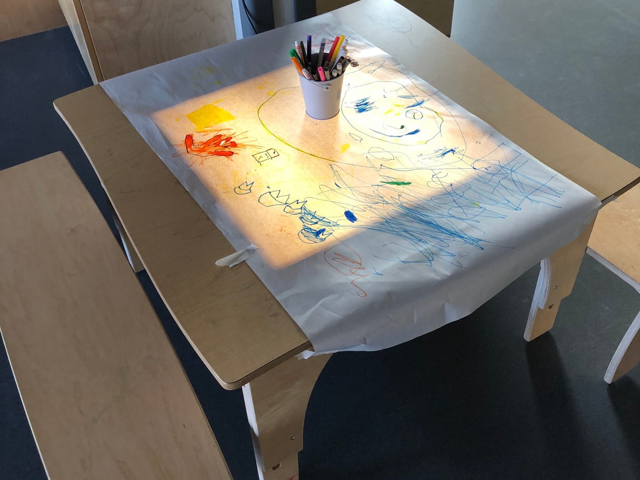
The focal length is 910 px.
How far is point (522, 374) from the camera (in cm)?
227.7
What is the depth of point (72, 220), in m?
2.014
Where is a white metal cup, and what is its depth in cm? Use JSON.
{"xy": [321, 96], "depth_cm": 188.3}
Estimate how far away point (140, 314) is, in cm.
181.9
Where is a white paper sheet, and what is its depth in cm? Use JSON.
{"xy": [351, 186], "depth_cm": 177.6}
